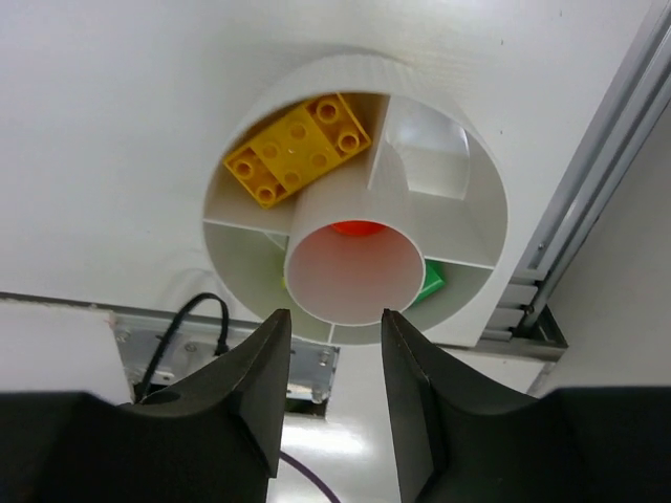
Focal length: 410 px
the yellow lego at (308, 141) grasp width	3.1 centimetres
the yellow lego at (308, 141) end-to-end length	6.2 centimetres
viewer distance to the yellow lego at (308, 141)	18.6 centimetres
